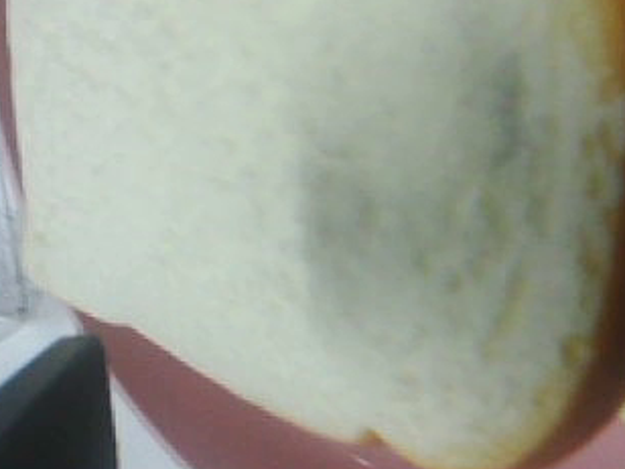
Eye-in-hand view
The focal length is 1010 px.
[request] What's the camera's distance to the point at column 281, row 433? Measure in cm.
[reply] About 23.1 centimeters
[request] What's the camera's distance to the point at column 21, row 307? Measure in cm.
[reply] About 31.6 centimeters
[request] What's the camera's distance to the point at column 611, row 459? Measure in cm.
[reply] About 18.5 centimeters
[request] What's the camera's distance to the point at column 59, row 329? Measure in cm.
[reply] About 30.8 centimeters
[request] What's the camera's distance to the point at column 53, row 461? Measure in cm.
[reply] About 10.8 centimeters
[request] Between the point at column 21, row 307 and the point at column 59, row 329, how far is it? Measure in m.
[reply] About 0.017 meters
